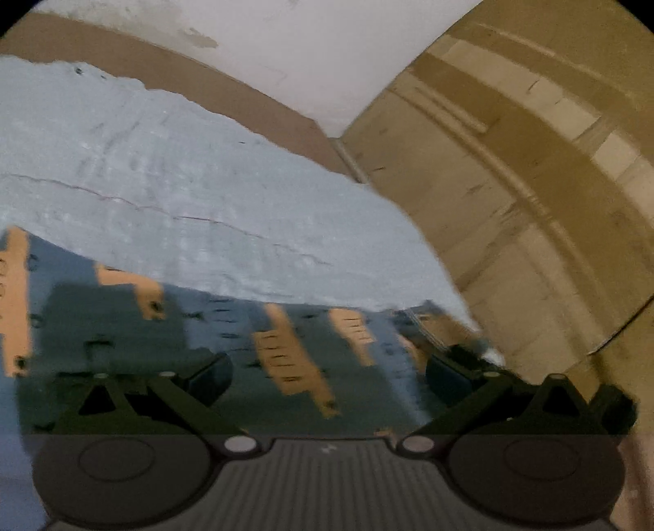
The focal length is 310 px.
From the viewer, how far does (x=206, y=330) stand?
0.17 metres

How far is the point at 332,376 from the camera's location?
0.22 meters

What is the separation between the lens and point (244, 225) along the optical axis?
0.29 metres

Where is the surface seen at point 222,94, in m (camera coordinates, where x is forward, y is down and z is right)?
(0.732, -0.561, -0.320)

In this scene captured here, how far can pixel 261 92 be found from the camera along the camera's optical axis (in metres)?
1.03

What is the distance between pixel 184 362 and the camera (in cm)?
15.0

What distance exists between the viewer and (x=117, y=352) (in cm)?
12.5

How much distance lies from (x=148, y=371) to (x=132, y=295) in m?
0.05

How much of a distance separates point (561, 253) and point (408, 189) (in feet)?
1.85

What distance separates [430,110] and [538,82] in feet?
1.47

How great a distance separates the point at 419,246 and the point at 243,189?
42.9cm

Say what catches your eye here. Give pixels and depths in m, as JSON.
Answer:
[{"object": "pants", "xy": [286, 360], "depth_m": 0.207}]

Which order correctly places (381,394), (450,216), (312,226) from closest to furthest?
(381,394)
(312,226)
(450,216)

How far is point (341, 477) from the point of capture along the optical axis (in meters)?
0.05

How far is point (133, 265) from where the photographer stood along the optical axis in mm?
180

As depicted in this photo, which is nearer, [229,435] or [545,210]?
[229,435]

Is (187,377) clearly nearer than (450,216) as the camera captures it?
Yes

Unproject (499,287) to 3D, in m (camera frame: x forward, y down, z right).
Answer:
(0.719, 0.010, 0.450)
